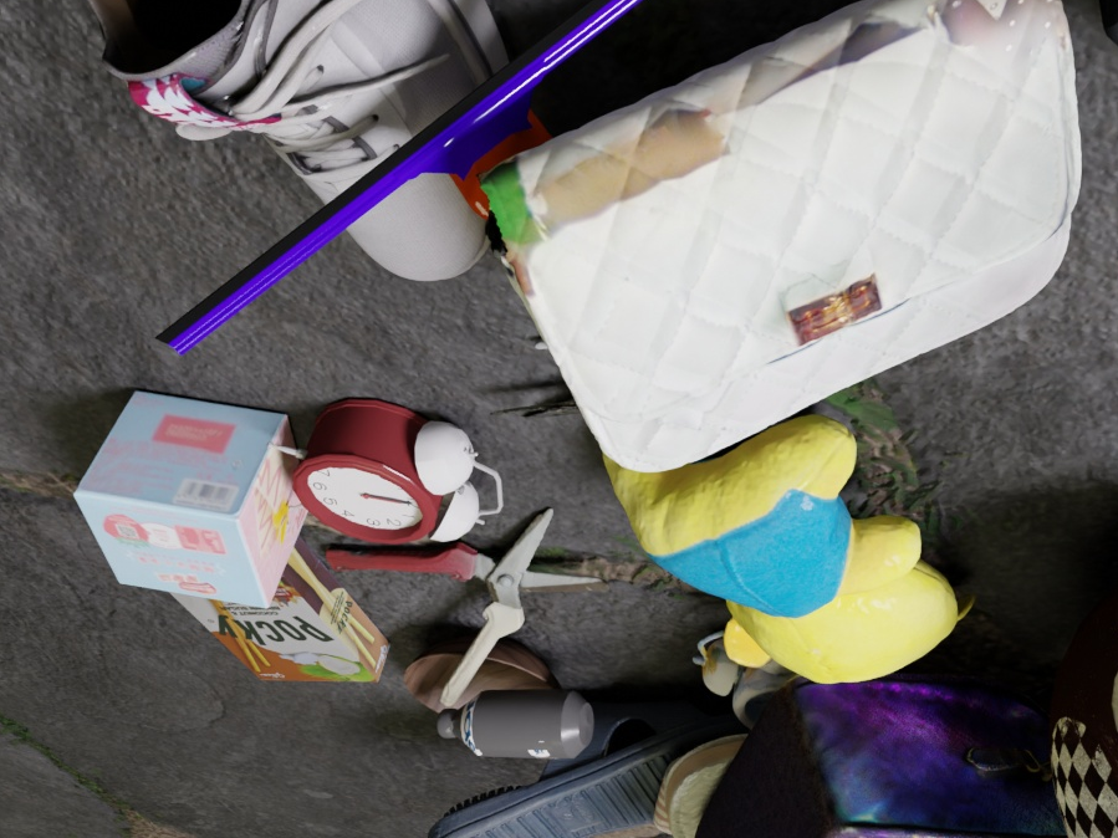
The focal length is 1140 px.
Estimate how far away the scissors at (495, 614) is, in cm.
74.2
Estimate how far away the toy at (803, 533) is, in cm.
61.6
